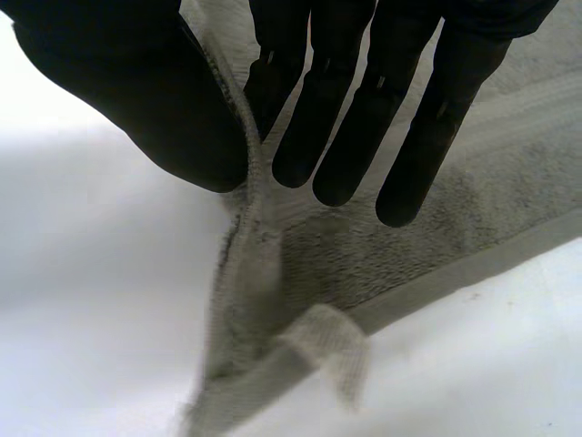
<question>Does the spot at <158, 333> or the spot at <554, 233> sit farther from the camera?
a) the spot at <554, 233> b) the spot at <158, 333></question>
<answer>a)</answer>
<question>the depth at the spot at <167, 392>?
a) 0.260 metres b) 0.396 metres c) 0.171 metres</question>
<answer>c)</answer>
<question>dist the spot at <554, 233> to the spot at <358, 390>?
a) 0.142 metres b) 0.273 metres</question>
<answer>a)</answer>
